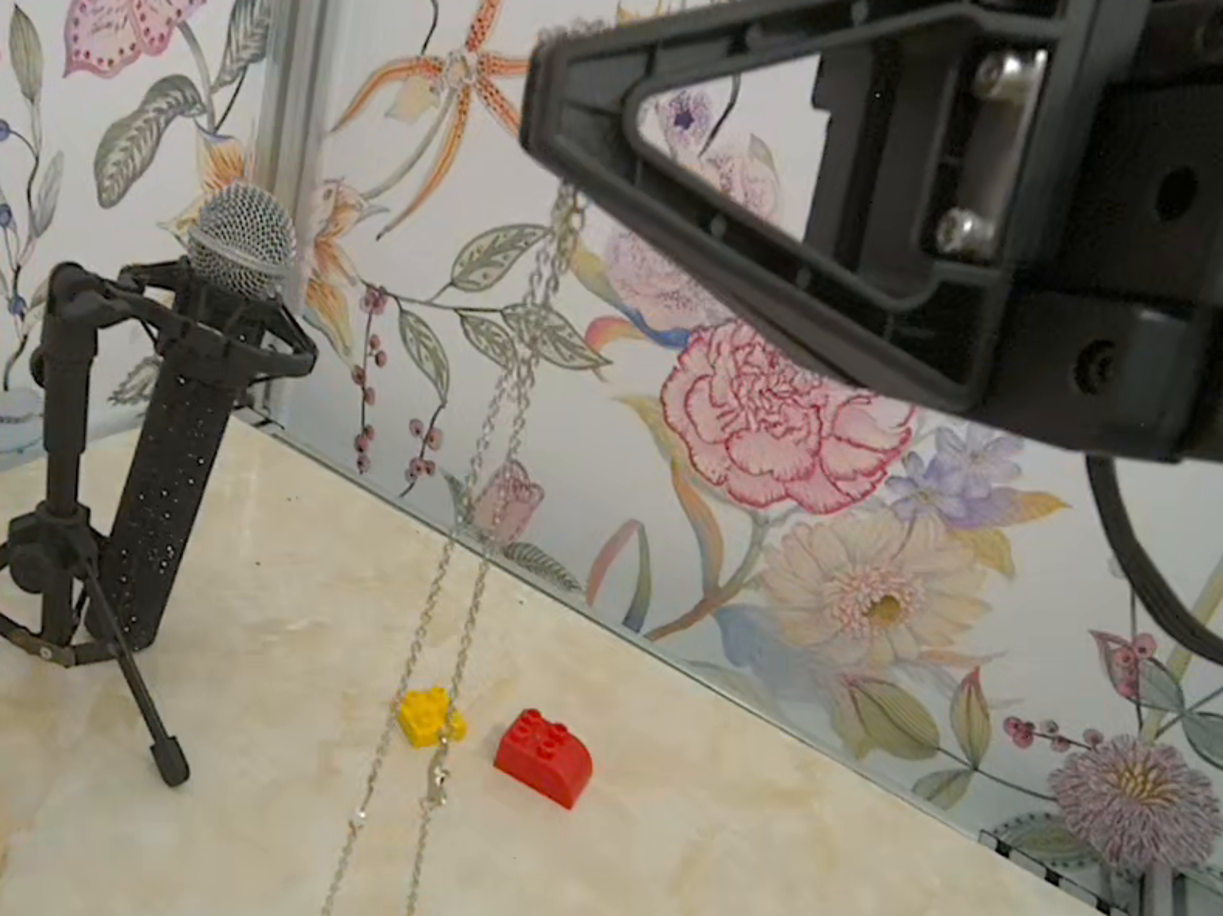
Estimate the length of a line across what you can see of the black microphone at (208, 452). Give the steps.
Actual span ≈ 21.6 cm
Endpoints: (161, 624), (277, 202)
Span in the image = √((277 − 161)² + (624 − 202)²) = 438 px
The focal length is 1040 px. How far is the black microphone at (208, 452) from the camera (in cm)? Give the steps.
Distance from the camera = focal length × actual span ÷ span in the image = 1040 × 21.6 ÷ 438 = 51.3 cm
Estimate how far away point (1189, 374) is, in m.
0.141
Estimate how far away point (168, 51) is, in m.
0.693
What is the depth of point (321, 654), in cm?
60.7
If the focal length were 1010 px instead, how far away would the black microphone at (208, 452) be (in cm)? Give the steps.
Distance from the camera = focal length × actual span ÷ span in the image = 1010 × 21.6 ÷ 438 = 49.8 cm
